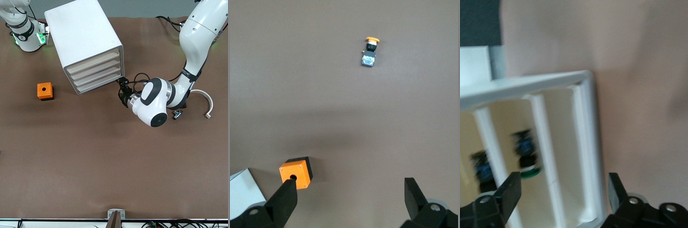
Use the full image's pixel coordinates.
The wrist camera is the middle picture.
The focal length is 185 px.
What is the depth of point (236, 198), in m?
0.523
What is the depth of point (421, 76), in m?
0.558
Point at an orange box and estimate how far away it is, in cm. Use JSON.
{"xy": [296, 173], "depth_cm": 55.0}
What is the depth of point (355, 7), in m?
0.526
